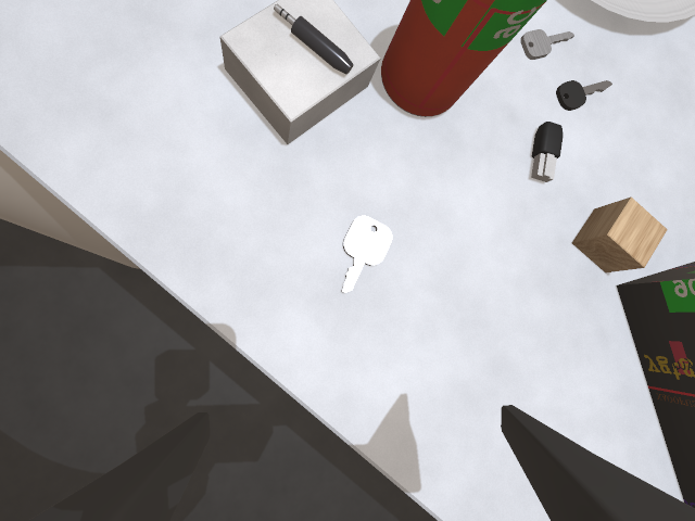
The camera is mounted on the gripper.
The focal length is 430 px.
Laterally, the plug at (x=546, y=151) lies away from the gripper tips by 122 mm right.
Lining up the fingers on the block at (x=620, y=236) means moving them 157 mm right and 55 mm up.
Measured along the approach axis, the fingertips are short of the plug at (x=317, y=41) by 91 mm.
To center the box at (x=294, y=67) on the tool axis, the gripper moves 30 mm left and 145 mm up.
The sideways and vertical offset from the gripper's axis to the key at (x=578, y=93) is 153 mm right and 147 mm up.
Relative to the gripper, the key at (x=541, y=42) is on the right.
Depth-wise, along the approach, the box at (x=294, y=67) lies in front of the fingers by 95 mm.
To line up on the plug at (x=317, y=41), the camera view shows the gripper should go up.
